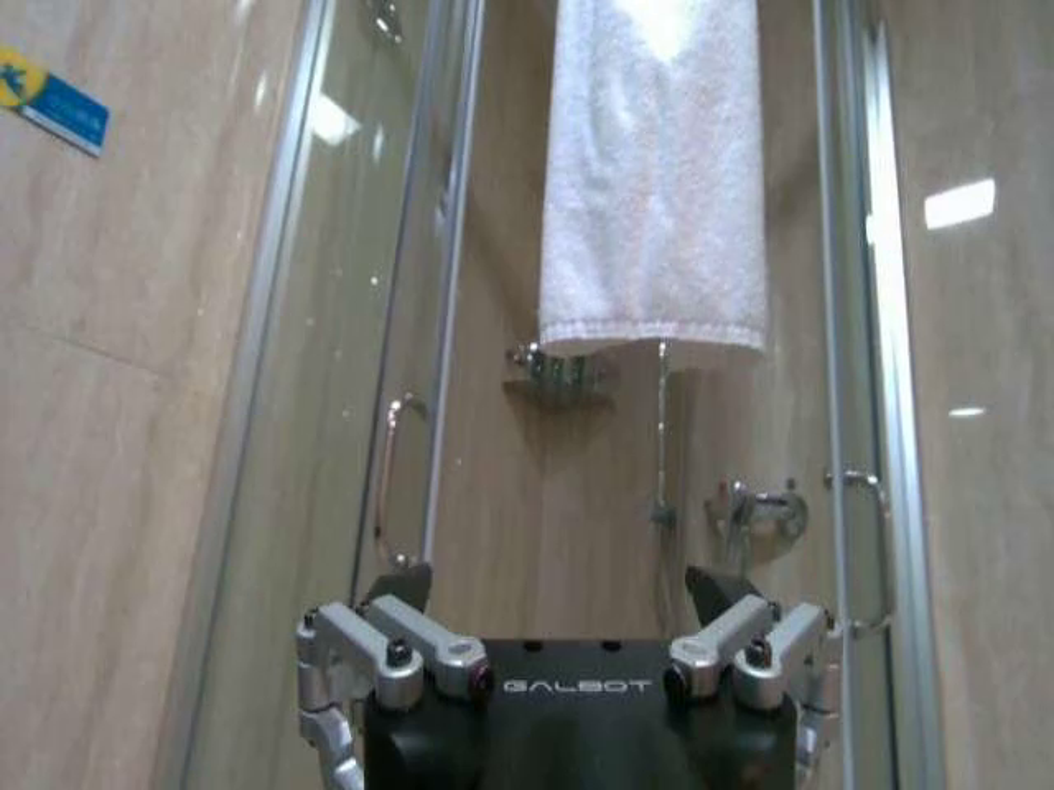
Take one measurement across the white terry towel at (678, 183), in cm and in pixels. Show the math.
True span ≈ 20.6 cm
Endpoints: (547, 183), (761, 183)
Span in the image = 761 - 547 = 214 px
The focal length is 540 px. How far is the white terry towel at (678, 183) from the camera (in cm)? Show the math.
Distance from the camera = focal length · true span / span in the image = 540 · 20.6 / 214 = 52.0 cm
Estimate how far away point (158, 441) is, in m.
0.780
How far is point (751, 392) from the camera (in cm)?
117.4
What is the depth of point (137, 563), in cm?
74.9
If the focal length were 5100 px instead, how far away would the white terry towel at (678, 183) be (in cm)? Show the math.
Distance from the camera = focal length · true span / span in the image = 5100 · 20.6 / 214 = 490.9 cm
